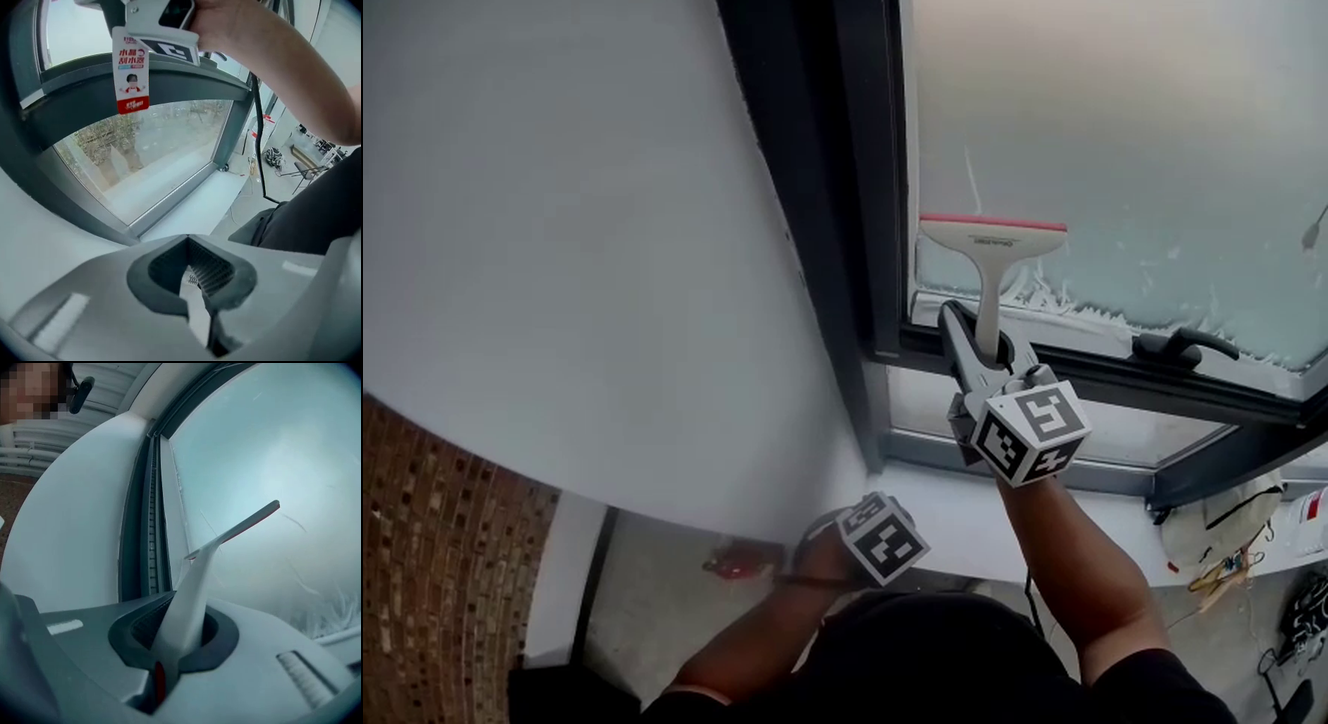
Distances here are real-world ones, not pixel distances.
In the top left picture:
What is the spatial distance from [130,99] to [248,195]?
60.86 inches

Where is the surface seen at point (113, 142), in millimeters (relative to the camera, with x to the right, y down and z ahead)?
(-197, -113, 278)

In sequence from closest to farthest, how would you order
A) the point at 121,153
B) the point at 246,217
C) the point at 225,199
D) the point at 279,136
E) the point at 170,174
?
the point at 121,153 → the point at 170,174 → the point at 225,199 → the point at 246,217 → the point at 279,136

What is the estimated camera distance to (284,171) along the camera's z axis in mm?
1604

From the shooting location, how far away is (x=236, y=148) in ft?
2.624

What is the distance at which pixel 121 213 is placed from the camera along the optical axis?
47.6 cm

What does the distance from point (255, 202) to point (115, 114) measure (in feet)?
5.256

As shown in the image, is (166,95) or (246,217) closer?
(166,95)

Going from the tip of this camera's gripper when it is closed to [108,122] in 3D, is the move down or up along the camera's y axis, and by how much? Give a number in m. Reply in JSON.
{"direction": "up", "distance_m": 0.204}

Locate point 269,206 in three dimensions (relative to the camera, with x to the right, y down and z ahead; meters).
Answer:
(1.257, 0.379, 1.210)

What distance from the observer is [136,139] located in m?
0.335

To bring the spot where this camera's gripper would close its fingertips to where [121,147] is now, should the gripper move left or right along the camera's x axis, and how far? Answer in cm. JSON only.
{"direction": "left", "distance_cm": 20.4}

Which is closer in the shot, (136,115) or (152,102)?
(152,102)

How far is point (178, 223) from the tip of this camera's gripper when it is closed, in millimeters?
574

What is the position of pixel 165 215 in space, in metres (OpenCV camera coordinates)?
(-0.094, 0.225, 0.662)

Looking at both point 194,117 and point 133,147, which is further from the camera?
point 194,117

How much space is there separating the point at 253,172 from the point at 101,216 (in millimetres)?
1271

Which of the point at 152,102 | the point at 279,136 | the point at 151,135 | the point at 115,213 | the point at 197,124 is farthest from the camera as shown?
the point at 279,136

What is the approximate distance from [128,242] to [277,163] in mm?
2519

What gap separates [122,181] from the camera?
0.392 meters

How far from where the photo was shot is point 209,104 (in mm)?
474

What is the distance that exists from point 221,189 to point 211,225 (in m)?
0.319

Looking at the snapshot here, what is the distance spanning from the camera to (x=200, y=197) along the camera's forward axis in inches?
30.14

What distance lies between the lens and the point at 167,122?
38.6 centimetres

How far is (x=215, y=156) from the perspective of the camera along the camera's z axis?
3.002ft

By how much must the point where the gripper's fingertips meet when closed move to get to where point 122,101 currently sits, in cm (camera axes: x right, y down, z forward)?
(-11.1, -18.6, 3.3)

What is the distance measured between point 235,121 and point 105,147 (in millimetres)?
756
